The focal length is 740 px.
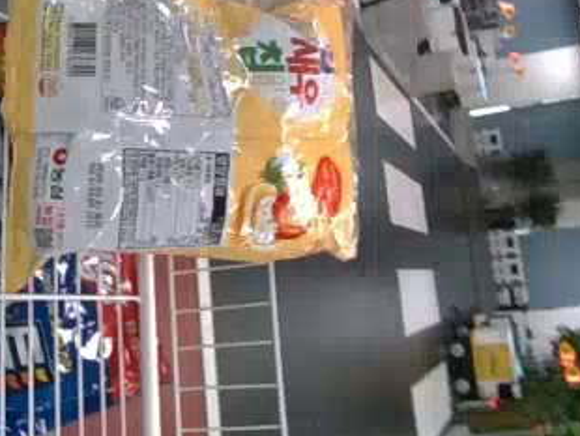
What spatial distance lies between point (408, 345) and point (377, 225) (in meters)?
1.007

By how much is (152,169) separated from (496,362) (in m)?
7.118

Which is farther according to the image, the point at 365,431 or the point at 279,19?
the point at 365,431

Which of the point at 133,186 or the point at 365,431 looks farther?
the point at 365,431

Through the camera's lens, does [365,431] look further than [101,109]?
Yes

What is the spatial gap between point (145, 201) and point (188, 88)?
6.9 cm

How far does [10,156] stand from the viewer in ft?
1.349

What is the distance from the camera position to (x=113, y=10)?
16.07 inches

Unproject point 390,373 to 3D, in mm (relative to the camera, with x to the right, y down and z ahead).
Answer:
(696, 1075, 5366)

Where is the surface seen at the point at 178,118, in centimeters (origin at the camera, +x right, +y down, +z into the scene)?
(-6.4, -5.7, 41.6)

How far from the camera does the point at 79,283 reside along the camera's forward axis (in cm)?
48.6

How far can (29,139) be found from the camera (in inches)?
15.65

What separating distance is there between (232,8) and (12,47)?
13.5 centimetres

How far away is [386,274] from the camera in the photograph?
562.9 centimetres

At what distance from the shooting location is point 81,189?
0.399m

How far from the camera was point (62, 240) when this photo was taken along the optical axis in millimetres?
396

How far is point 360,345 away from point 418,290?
1639mm

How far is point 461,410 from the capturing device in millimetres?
7092

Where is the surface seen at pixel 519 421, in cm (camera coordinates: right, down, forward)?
(207.9, 183.8, 703.8)

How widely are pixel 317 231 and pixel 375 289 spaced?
490.7cm

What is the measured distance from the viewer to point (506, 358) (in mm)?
7092
